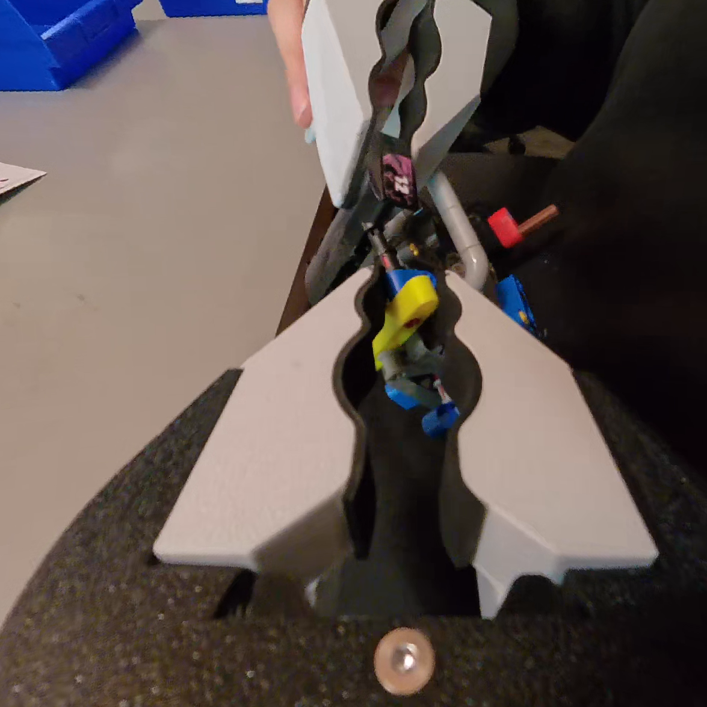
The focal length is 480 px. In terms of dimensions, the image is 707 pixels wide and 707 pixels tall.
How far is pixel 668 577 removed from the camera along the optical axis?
59 millimetres

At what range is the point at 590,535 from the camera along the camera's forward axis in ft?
0.212

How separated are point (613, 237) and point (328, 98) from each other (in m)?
0.102

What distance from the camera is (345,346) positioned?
10.2 centimetres

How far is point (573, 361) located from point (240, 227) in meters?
0.275

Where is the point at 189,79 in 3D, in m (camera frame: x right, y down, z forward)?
(-0.172, -0.300, 0.532)

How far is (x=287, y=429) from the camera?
8.5 cm

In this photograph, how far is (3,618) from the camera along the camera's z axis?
219mm

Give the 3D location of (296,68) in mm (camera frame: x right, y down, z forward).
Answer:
(-20, -110, 183)

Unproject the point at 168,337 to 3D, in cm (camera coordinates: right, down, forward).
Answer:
(-10.7, -1.1, 30.3)

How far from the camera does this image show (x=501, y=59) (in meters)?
0.175

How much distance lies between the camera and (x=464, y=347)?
0.100 metres

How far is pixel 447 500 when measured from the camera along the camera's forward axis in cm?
7.8

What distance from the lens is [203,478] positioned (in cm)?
7.9
